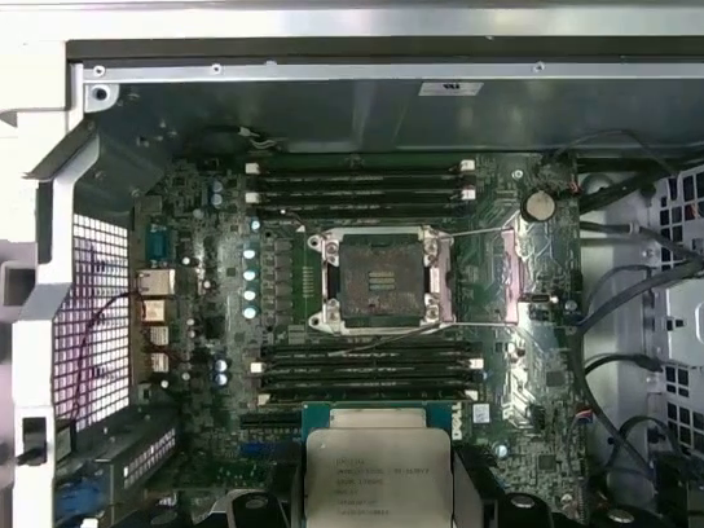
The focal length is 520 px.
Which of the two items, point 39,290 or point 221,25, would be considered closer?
point 39,290

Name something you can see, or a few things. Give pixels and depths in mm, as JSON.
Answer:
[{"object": "cpu", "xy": [375, 484], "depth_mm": 151}, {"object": "open socket", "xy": [378, 281], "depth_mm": 363}]

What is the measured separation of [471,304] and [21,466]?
27.9cm

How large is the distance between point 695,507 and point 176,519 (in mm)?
306

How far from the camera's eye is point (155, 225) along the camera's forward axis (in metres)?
0.361

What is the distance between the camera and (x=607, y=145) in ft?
1.200

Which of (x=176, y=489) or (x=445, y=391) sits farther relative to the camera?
(x=445, y=391)

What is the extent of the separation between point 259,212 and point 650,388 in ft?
1.030

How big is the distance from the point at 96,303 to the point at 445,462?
0.217 metres

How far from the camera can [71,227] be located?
0.747 feet

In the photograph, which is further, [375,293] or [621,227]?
[621,227]

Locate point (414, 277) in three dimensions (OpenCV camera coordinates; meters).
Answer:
(0.044, 0.010, 0.363)

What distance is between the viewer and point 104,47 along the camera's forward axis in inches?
8.52

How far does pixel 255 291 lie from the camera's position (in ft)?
1.183

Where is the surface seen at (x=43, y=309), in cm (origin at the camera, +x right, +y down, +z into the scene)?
(-13.1, 1.9, 21.4)

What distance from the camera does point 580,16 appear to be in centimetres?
40.1

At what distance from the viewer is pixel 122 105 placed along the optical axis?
245mm

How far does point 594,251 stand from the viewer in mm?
385
